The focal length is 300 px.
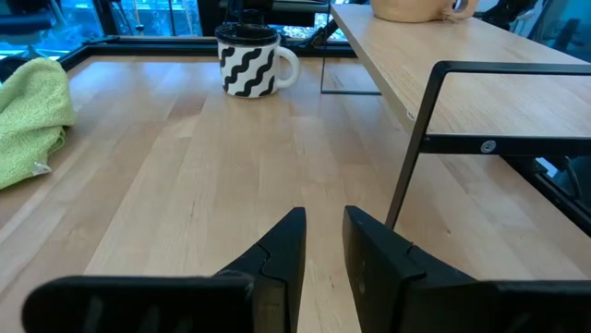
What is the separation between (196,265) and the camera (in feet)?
0.83

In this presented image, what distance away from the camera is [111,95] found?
1.699ft

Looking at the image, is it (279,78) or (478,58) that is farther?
(279,78)

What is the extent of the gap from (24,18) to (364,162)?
3354 mm

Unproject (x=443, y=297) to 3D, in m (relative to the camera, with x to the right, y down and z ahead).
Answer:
(0.022, 0.019, 0.045)

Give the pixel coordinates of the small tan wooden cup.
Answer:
(411, 10)

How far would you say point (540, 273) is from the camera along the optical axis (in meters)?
0.26

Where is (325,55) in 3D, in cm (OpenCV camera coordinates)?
(6.5, -27.4, 71.2)

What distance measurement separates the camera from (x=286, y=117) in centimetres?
47.8

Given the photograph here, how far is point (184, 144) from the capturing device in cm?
40.3

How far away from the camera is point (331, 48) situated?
2.453ft

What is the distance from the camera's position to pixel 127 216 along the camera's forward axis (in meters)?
0.29

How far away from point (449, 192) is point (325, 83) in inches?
13.71

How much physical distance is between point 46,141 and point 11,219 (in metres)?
0.11

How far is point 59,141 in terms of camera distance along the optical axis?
383 millimetres

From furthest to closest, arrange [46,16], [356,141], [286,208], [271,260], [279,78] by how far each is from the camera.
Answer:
[46,16]
[279,78]
[356,141]
[286,208]
[271,260]

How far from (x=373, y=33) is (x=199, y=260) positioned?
11.45 inches

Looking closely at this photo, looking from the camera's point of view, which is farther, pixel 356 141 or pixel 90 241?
pixel 356 141
